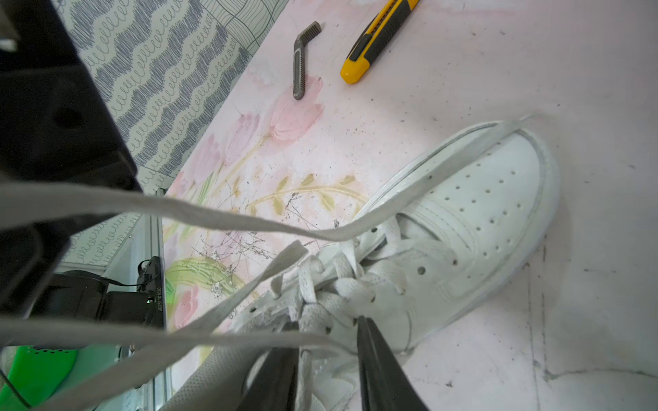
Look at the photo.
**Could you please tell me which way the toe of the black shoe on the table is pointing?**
The shoe is white; its toe points to the upper right.

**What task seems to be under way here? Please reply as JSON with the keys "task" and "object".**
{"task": "handling or threading laces", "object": "shoe"}

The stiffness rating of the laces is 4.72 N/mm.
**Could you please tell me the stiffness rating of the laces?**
4.72 N/mm

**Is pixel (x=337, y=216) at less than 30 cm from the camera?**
Yes.

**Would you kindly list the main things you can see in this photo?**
Shoe, laces, utility knife, hex key-like tool, floral surface, patterned fabric, black gripper parts, green object.

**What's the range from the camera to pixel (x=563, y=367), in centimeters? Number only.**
12.2

